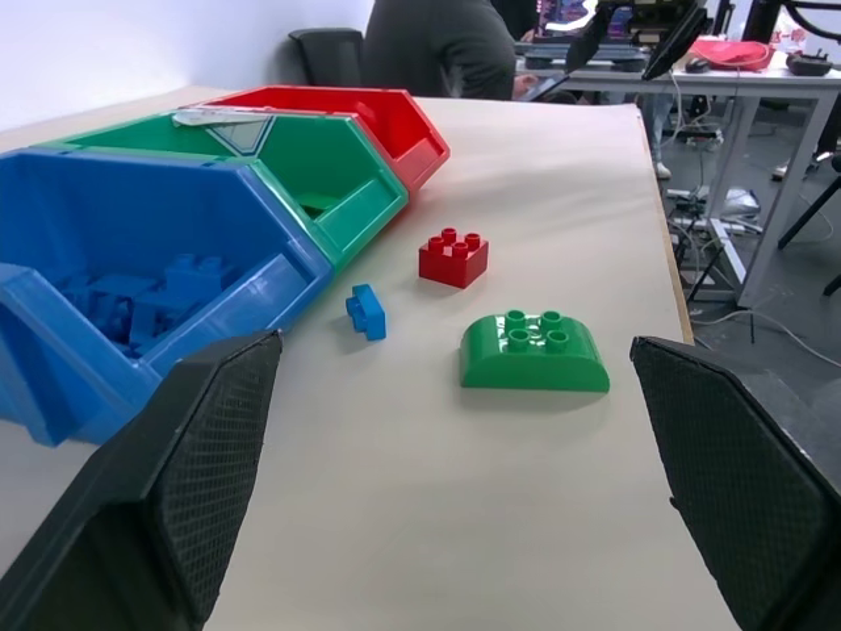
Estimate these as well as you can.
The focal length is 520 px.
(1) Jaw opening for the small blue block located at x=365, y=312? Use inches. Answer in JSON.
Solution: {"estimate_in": 0.7}
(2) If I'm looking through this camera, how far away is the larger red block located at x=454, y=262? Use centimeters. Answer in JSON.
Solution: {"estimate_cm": 30.5}
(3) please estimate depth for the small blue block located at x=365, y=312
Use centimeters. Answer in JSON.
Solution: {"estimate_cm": 25.7}
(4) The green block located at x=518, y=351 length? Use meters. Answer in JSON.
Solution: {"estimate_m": 0.061}
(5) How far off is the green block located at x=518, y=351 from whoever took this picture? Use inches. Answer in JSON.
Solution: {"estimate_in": 8.7}
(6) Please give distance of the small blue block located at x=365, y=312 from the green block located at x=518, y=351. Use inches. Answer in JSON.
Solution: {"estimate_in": 3.1}
